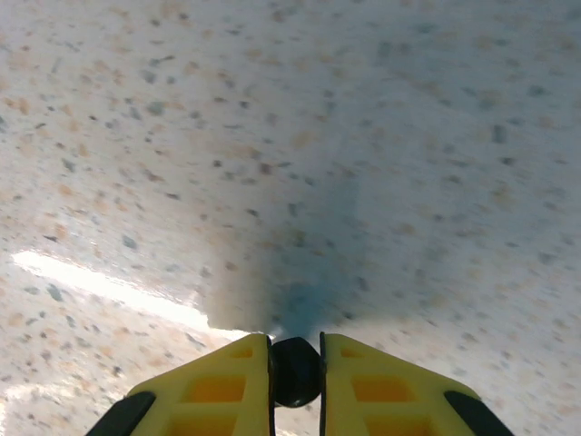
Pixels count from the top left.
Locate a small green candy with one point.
no small green candy visible
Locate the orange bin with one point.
not visible
